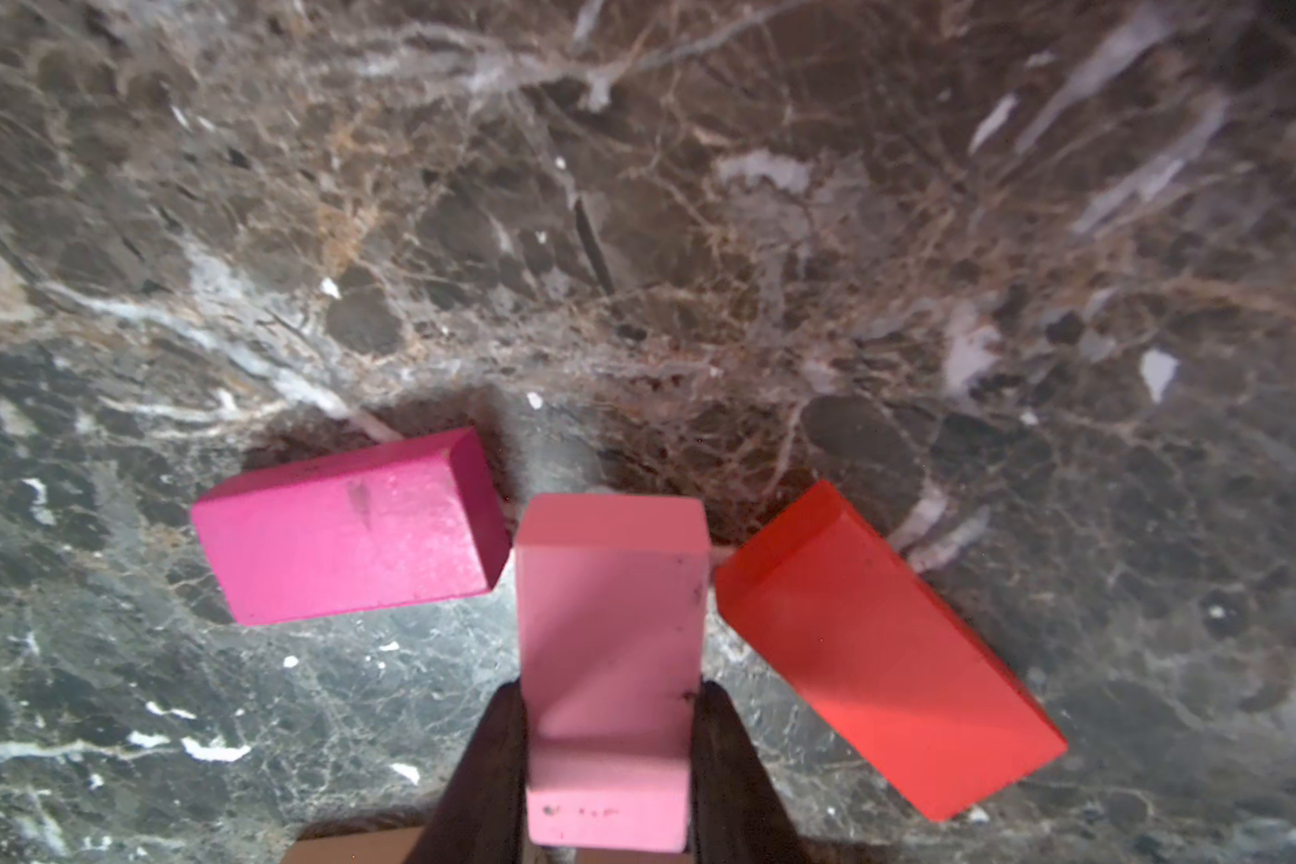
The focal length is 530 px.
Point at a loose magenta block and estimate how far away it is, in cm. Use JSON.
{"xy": [353, 528], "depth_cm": 10.4}
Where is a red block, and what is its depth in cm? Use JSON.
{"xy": [883, 648], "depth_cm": 9.6}
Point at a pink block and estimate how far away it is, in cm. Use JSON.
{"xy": [610, 614], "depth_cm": 8.0}
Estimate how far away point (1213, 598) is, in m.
0.10
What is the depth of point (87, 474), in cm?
12.9
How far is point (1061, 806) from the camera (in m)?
0.12
